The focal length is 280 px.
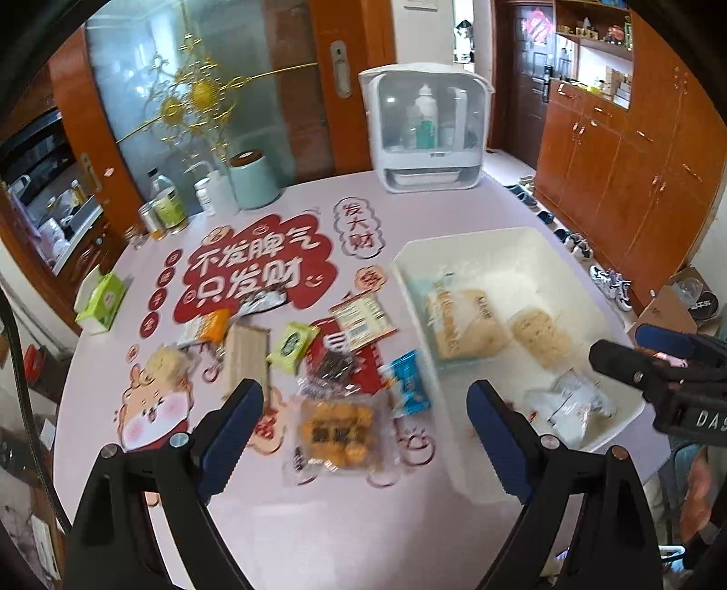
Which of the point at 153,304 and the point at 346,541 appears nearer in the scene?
the point at 346,541

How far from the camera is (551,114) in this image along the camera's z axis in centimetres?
126.9

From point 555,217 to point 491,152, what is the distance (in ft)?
4.391

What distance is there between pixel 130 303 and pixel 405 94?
744mm

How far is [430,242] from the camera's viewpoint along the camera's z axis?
354mm

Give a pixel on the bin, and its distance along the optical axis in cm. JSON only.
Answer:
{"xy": [455, 245], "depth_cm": 36.4}

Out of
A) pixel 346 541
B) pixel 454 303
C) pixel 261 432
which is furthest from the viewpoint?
pixel 454 303

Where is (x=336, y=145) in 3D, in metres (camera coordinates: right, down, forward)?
(-0.065, -0.426, 0.647)

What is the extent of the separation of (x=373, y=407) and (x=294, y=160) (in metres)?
0.681

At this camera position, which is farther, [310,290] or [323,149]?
[323,149]

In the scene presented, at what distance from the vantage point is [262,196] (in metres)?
0.608

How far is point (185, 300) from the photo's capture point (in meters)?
0.455

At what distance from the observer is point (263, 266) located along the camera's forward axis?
0.485m

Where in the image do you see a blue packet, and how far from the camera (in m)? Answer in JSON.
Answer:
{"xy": [409, 384], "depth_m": 0.293}

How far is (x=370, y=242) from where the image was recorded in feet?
1.628

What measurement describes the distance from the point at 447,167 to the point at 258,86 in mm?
502

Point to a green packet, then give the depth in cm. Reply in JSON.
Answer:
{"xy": [293, 343], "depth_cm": 35.8}

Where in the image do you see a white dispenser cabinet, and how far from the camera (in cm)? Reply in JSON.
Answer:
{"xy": [427, 136], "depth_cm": 51.0}

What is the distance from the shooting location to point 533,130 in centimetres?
198.1

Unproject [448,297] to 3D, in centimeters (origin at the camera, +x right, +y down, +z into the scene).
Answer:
(11.0, -1.2, 34.4)

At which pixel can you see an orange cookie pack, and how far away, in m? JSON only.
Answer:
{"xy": [339, 429], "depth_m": 0.257}

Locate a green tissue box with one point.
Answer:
(102, 302)

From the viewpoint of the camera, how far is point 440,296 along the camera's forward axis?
34.6 cm
